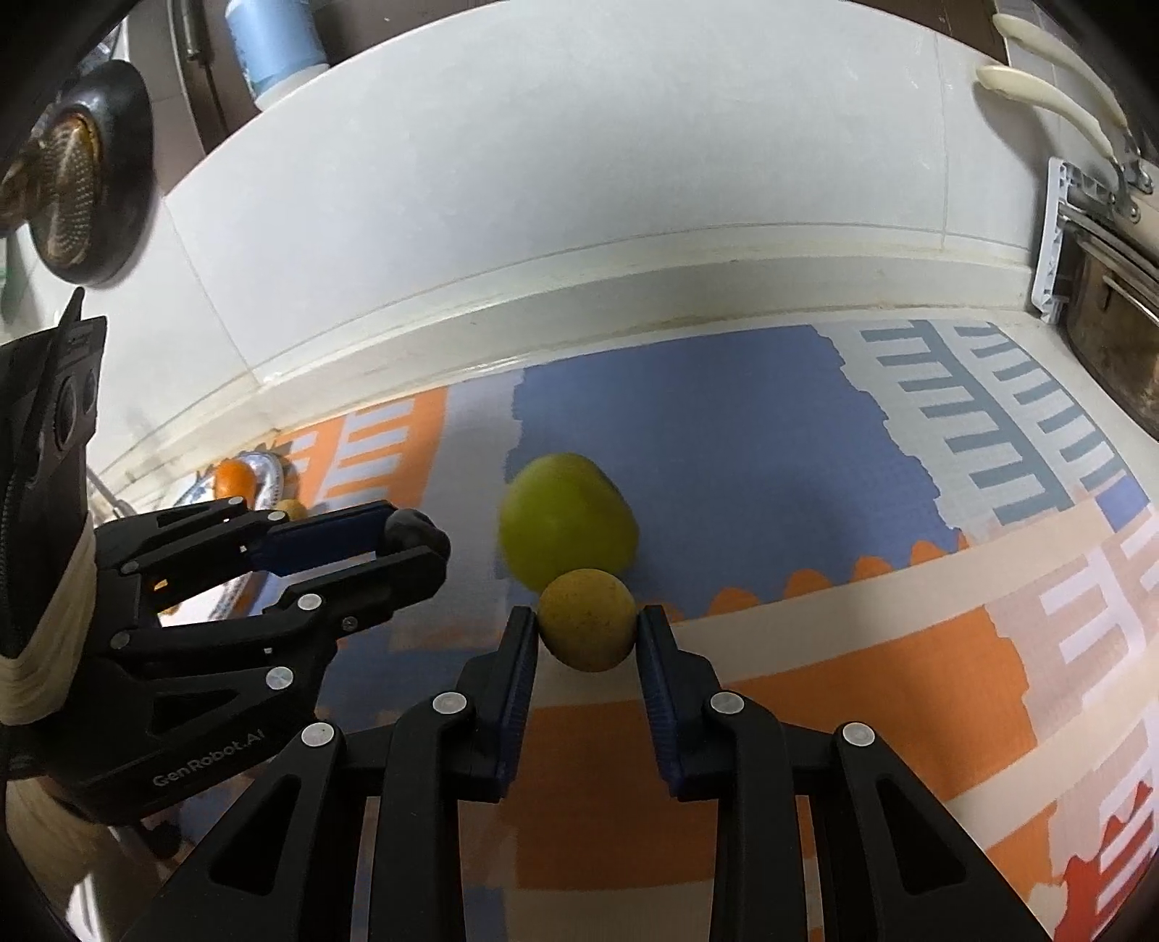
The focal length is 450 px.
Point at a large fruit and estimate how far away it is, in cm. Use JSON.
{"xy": [565, 518], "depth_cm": 13.6}
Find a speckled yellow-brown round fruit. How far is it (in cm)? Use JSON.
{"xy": [585, 613], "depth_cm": 10.9}
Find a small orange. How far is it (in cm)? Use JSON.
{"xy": [235, 479], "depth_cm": 23.1}
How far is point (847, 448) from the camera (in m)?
0.181
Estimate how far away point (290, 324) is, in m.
0.272
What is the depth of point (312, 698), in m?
0.083
